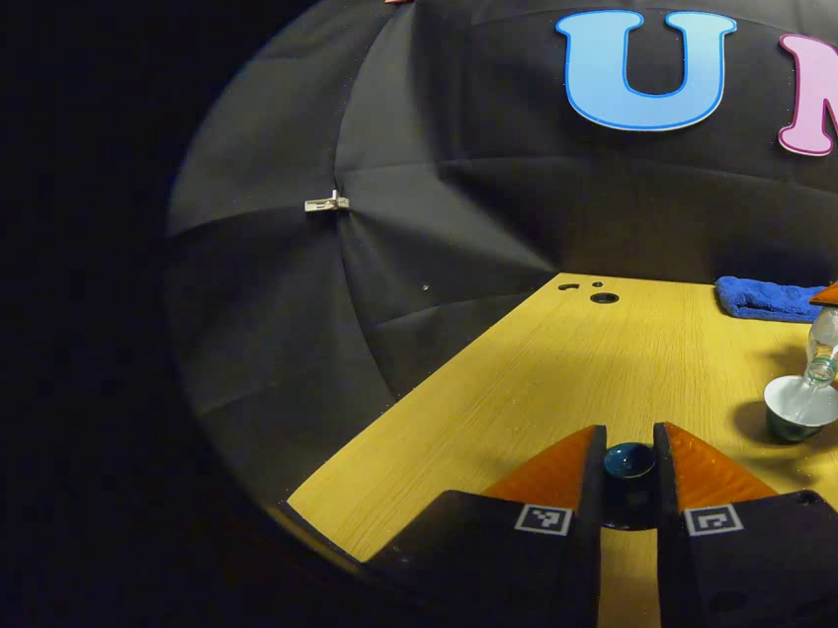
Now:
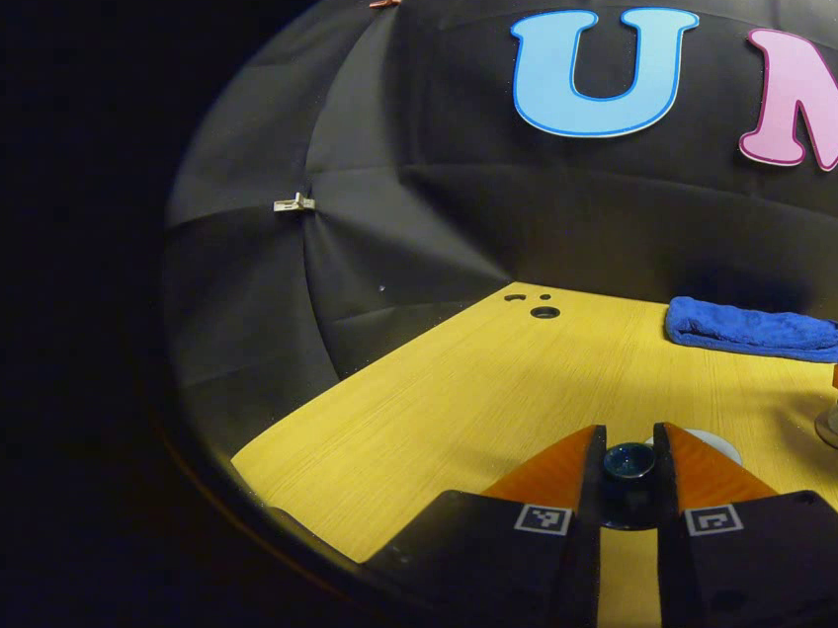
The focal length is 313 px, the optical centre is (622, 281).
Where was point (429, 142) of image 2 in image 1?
[470, 136]
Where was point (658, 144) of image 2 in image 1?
[705, 137]
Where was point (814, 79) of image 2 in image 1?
[837, 79]
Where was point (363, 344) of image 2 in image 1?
[409, 346]
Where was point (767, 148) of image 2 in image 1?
[802, 140]
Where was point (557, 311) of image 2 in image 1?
[615, 296]
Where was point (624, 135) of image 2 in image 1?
[677, 129]
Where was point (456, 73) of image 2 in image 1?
[496, 67]
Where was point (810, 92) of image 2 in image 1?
[834, 91]
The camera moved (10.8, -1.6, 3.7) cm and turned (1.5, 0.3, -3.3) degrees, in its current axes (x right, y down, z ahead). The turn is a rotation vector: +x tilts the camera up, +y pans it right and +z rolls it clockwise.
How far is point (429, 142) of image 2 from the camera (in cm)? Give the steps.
Match in image 1: (470, 136)
Lens distortion: too large to triangulate
Estimated depth ≈ 51.4 cm
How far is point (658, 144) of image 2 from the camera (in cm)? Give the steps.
Match in image 1: (705, 137)
Lens distortion: too large to triangulate
Estimated depth ≈ 47.9 cm
